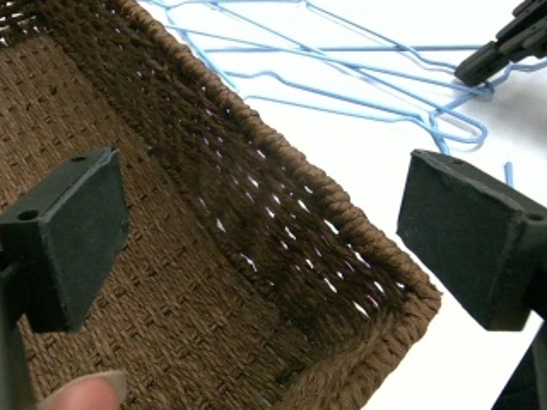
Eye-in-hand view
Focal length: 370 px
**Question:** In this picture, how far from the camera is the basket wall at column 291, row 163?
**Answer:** Roughly 5.7 in from the viewpoint.

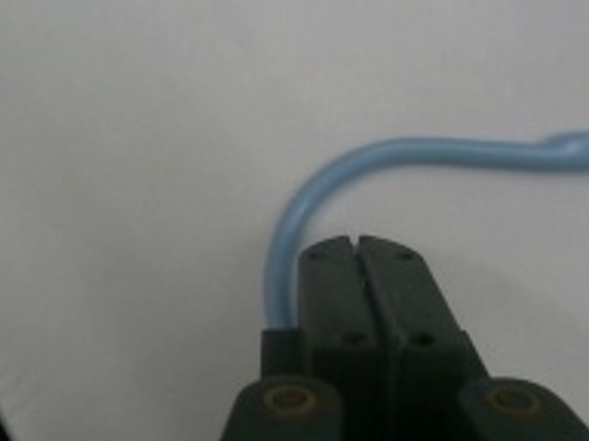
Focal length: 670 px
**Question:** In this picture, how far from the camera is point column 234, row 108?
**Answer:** Roughly 4.9 in from the viewpoint.

